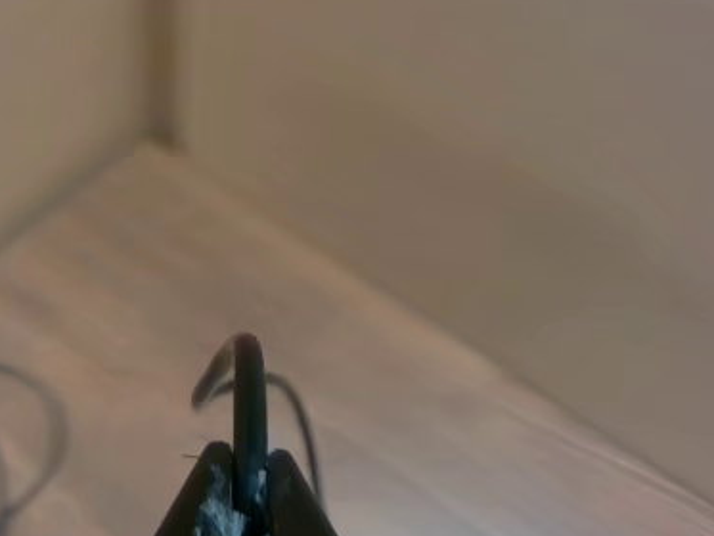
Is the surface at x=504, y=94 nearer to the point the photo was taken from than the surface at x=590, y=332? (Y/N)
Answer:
Y.
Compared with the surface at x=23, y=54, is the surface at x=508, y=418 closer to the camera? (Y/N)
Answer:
N.
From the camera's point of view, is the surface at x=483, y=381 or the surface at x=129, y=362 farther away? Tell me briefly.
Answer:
Probably the surface at x=483, y=381.
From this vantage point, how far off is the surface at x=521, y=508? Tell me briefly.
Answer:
Somewhere near 24.7 inches.
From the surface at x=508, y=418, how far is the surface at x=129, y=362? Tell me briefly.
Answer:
Just about 15.5 inches.
